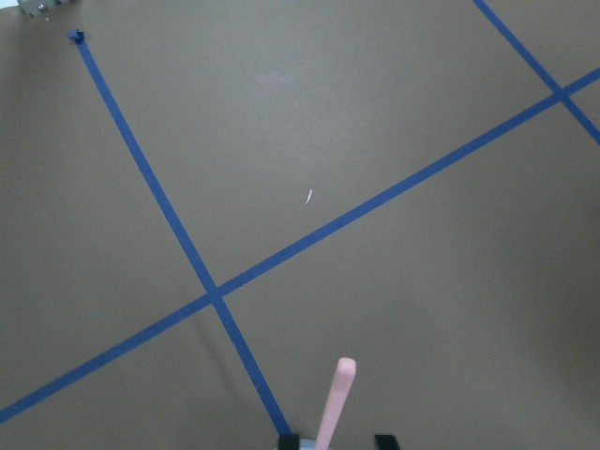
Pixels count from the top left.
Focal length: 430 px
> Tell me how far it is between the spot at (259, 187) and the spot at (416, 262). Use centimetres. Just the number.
16.1
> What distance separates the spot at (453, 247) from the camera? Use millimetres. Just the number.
391
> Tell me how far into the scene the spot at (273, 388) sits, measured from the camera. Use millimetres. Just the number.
359
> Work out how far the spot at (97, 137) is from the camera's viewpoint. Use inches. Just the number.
17.1
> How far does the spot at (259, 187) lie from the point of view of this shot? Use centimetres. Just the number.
41.3
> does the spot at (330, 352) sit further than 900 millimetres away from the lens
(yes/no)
No.
